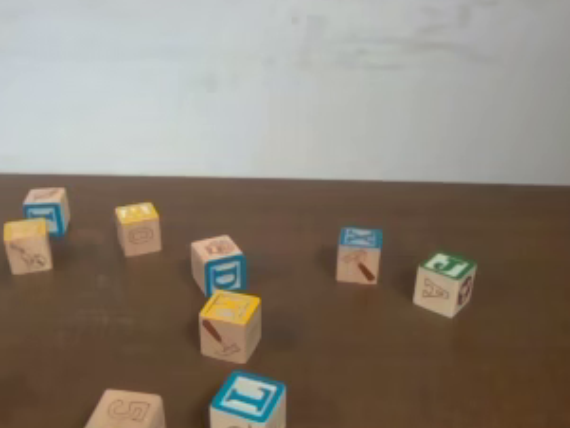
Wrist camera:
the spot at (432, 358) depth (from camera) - 38.2 centimeters.
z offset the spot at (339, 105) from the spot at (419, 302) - 16.9 centimeters.
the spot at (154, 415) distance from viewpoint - 29.1 centimeters.
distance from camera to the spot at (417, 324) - 41.3 centimeters.
